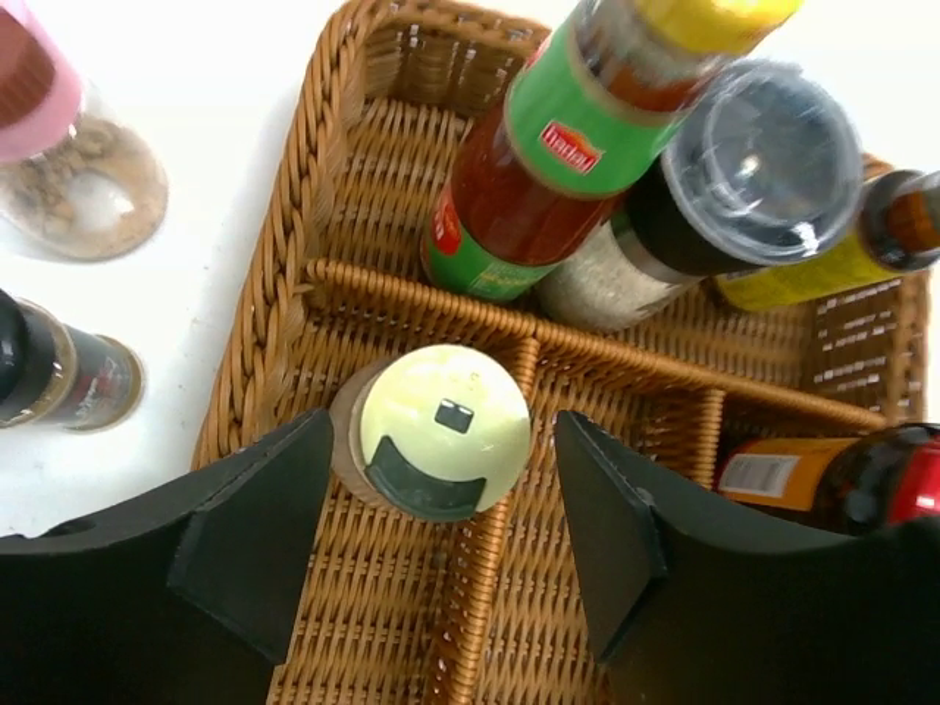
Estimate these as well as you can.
Input: does the gripper's pointing line pass within 0.05 m of the dark bottle at [58, 376]
Output: no
Input: How far must the end effector move forward until its tips are level with the brown wicker tray at [295, 281] in m?
Output: 0.072 m
Input: How long is a straight line from the fingertips to the pale-yellow-capped bottle at [445, 431] in m?
Output: 0.003 m
Input: Looking at the gripper, is the brown wicker tray at [295, 281] off to its left or its right?
Output: left
